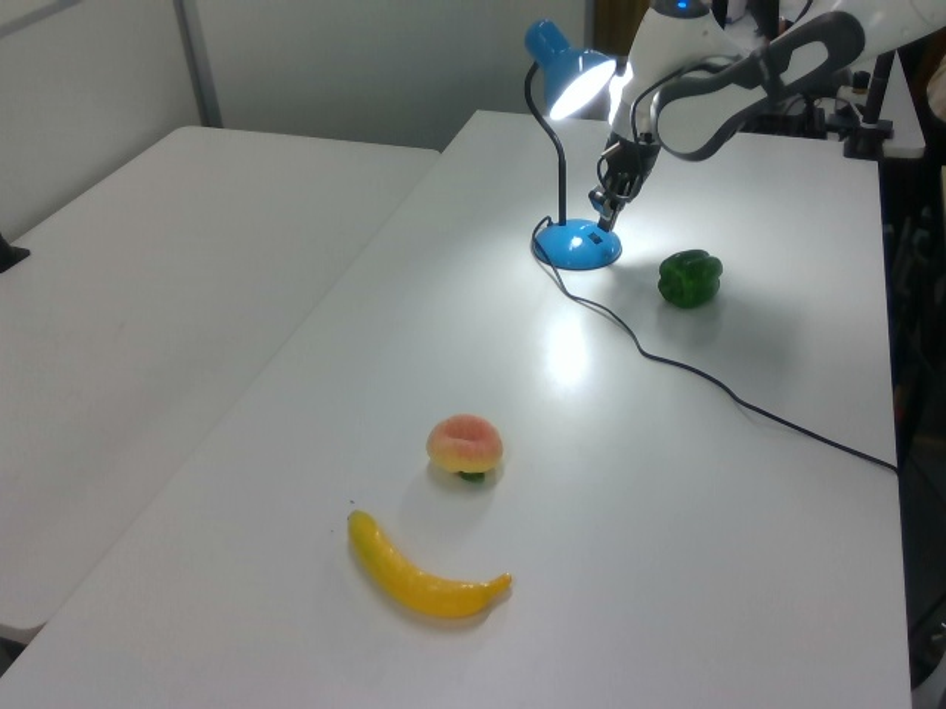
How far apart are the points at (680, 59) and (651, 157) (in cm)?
15.6
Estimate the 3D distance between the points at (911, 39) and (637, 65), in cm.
31.9
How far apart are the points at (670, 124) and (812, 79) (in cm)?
16.3
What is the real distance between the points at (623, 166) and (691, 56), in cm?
18.0
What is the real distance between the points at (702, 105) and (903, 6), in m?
0.221
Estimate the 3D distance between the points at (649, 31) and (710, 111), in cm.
15.1
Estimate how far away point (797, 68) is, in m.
0.971
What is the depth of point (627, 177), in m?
1.288
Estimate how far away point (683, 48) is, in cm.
110.5
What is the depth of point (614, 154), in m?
1.245
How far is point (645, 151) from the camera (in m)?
1.225
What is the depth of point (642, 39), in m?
1.123
